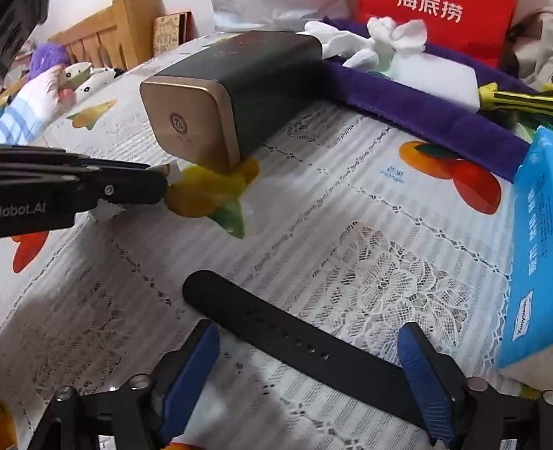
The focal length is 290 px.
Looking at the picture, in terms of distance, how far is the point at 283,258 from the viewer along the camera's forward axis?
0.464 feet

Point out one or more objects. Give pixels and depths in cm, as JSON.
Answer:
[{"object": "purple tray", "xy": [419, 110], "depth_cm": 18.4}, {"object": "black watch strap", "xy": [297, 343], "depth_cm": 11.3}]

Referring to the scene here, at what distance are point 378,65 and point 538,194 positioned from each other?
169mm

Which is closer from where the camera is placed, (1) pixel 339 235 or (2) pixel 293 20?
(1) pixel 339 235

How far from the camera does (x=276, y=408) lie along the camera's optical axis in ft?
0.319

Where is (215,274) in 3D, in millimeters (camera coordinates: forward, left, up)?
(136, 30, -23)

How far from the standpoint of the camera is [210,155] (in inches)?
7.02

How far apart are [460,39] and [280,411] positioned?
0.450 metres

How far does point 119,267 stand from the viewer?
0.145m

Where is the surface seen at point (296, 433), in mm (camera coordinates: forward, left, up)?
(90, -6, -81)

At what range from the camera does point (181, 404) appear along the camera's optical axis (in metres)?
0.070

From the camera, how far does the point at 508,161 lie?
0.159m

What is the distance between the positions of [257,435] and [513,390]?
0.122m

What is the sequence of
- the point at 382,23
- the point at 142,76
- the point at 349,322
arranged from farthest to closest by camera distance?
the point at 142,76, the point at 382,23, the point at 349,322

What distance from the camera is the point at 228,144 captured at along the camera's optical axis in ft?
0.540

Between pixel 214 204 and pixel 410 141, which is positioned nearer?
pixel 214 204

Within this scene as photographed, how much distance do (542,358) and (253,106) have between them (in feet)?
0.645

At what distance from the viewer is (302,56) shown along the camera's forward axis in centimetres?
18.3
